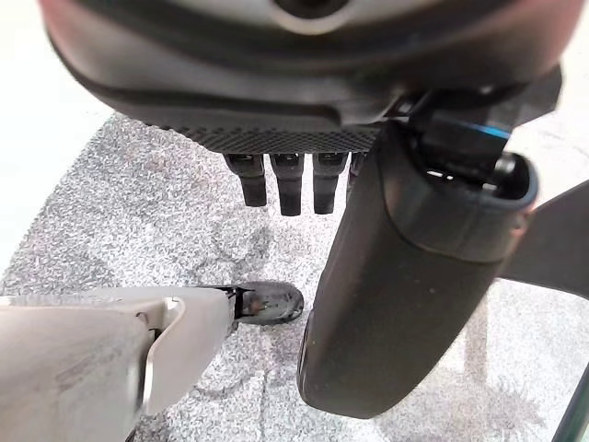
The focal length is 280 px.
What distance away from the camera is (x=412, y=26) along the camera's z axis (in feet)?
0.137

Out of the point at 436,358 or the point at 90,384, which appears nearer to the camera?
the point at 436,358

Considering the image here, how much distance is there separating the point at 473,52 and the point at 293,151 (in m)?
0.059

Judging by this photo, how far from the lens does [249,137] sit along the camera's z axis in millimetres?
81

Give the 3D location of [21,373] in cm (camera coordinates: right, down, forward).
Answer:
(-7.4, 3.6, 7.2)

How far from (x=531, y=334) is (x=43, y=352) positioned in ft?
2.343

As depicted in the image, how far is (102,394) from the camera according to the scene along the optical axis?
0.104 m

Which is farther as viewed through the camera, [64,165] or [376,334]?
[64,165]

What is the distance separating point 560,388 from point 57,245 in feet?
3.067

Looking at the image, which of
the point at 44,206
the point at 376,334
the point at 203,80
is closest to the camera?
the point at 203,80

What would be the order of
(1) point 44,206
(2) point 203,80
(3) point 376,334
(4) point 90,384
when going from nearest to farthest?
(2) point 203,80 → (3) point 376,334 → (4) point 90,384 → (1) point 44,206

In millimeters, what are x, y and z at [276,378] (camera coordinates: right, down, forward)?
(-50, 241, 467)

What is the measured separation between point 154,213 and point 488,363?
0.663 metres

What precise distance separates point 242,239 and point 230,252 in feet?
0.101

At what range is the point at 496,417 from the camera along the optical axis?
1.641 ft

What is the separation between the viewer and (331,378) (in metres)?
0.083

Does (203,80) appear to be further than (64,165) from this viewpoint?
No

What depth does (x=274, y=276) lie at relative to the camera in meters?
0.500

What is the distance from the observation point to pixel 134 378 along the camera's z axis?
13.6 centimetres

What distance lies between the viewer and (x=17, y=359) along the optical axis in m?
0.073

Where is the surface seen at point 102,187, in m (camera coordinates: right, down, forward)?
(-0.352, -0.078, 0.484)

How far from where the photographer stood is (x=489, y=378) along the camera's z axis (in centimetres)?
51.4

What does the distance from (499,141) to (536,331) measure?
2.239ft
